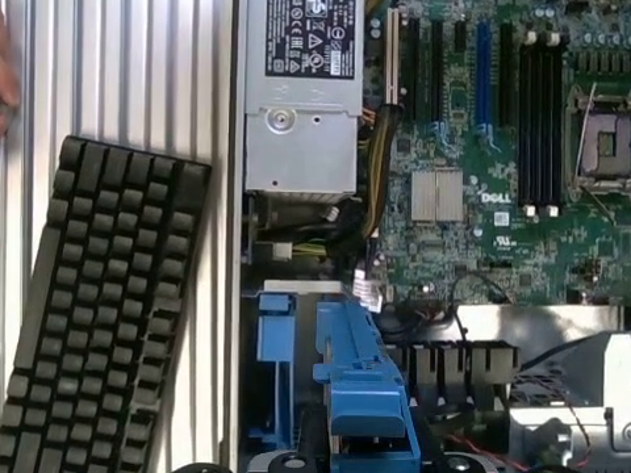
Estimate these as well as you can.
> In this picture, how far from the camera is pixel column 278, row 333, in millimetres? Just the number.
301
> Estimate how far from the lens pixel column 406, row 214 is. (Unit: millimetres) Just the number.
444
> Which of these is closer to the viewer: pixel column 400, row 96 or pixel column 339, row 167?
pixel column 339, row 167
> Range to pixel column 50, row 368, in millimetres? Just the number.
417
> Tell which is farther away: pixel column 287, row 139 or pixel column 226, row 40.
pixel column 226, row 40
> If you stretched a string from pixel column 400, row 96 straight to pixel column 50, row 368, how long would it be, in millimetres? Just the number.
363
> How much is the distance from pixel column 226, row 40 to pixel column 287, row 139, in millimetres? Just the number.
212
